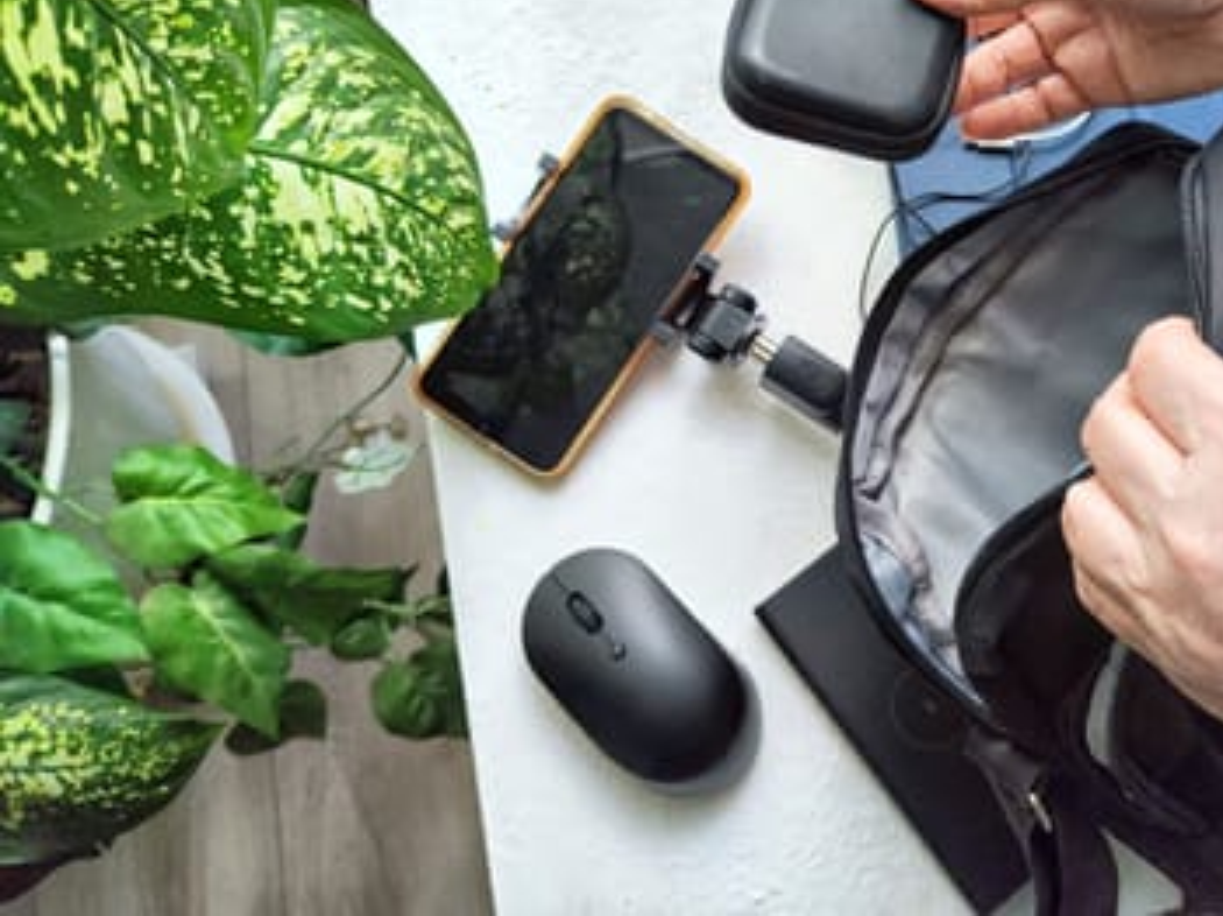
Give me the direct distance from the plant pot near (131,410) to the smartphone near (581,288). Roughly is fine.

It's about 21 centimetres.

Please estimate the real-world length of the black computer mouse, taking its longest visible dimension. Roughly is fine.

It's 11 centimetres long.

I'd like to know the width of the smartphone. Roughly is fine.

Something like 7 centimetres.

